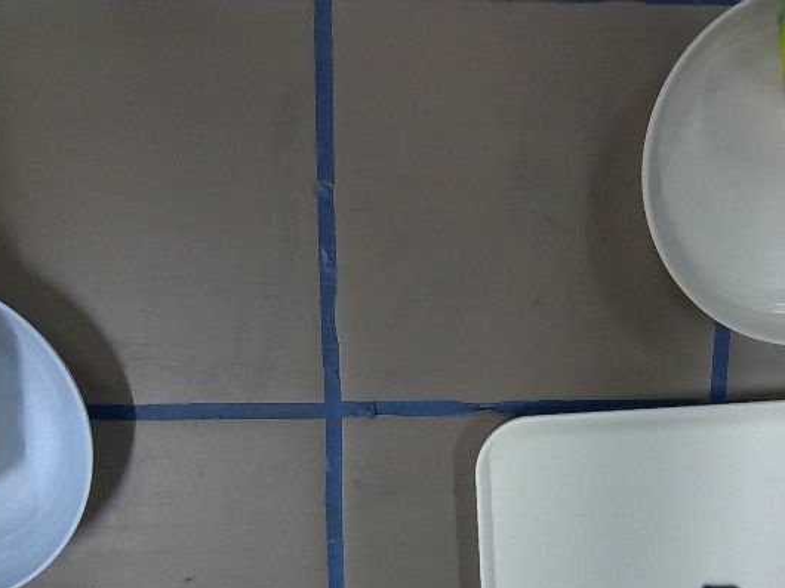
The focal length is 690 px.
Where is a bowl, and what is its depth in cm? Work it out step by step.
Location: (28, 413)
Opposite edges: (25, 320), (25, 582)
Size in the image = 582 - 320 = 262 px
Actual size ≈ 15.6 cm
Distance = focal length * actual size / size in the image = 690 * 15.6 / 262 = 41.1 cm
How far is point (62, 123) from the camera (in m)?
0.388
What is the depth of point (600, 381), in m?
0.424
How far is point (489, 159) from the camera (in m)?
0.400
